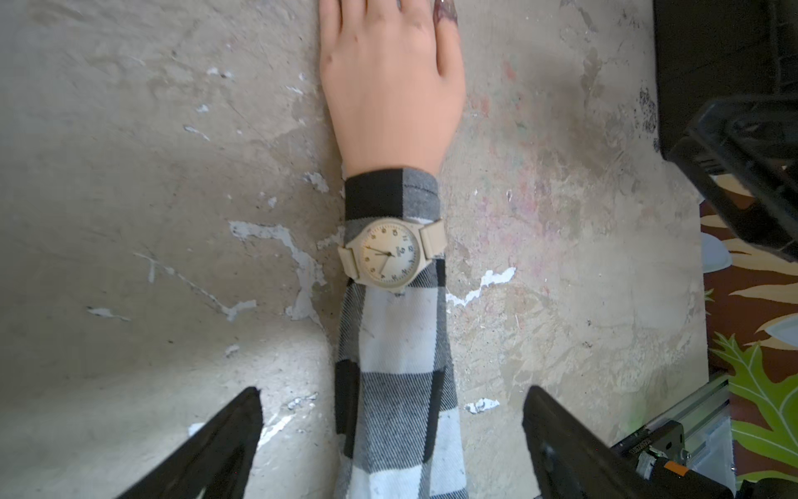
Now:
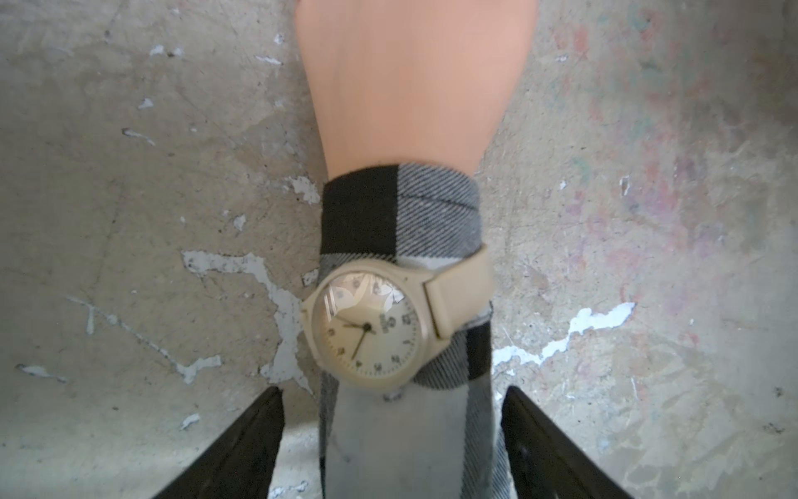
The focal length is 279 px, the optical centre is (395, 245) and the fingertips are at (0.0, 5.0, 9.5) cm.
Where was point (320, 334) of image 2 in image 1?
[360, 261]
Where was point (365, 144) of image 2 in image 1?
[379, 155]
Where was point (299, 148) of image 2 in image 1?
[314, 153]
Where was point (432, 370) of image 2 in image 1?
[421, 277]
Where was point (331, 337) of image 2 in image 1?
[367, 262]
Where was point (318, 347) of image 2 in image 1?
[358, 268]
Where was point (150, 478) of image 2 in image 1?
[198, 397]
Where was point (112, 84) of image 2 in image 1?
[176, 91]
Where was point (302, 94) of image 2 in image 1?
[317, 116]
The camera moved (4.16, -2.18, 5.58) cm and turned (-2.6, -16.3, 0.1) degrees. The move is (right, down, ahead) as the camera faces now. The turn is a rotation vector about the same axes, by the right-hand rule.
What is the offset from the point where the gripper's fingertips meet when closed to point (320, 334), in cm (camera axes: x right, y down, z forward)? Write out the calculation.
Match in image 1: (360, 261)
Lens distortion: small
With the camera's turn undone = (360, 261) rotated by (2.6, 16.3, -0.1) degrees = (440, 248)
Parallax in x = 440 - 320 = 120 px
Pixels from centre = 440 - 395 = 45 px
Depth = (focal length · move right - pixels from centre · move ahead) / parallax = (279 · 4.16 - 45 · 5.58) / 120 = (1160.64 - 251.1) / 120 = 909.54 / 120 = 7.6 cm
Right of the camera = (x - centre x) · depth / focal length = (320 - 395) · 7.6 / 279 = -2.0 cm
Down from the camera = (y - centre y) · depth / focal length = (334 - 245) · 7.6 / 279 = 2.4 cm
From the fingertips = (right, down, depth) - fingertips = (-2.0, 2.4, 7.6) - (0.0, 5.0, 9.5) = (-2.0, -2.6, -1.9) cm
Between the fingers? no
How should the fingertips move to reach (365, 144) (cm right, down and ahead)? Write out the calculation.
Match in image 1: (379, 155)
Lens distortion: small
With the camera's turn undone = (379, 155) rotated by (2.6, 16.3, -0.1) degrees = (460, 138)
Parallax in x = 460 - 365 = 95 px
Pixels from centre = 460 - 395 = 65 px
Depth = (focal length · move right - pixels from centre · move ahead) / parallax = (279 · 4.16 - 65 · 5.58) / 95 = (1160.64 - 362.7) / 95 = 797.94 / 95 = 8.4 cm
Right of the camera = (x - centre x) · depth / focal length = (365 - 395) · 8.4 / 279 = -0.9 cm
Down from the camera = (y - centre y) · depth / focal length = (144 - 245) · 8.4 / 279 = -3.0 cm
From the fingertips = (right, down, depth) - fingertips = (-0.9, -3.0, 8.4) - (0.0, 5.0, 9.5) = (-0.9, -8.0, -1.1) cm
Between the fingers? no
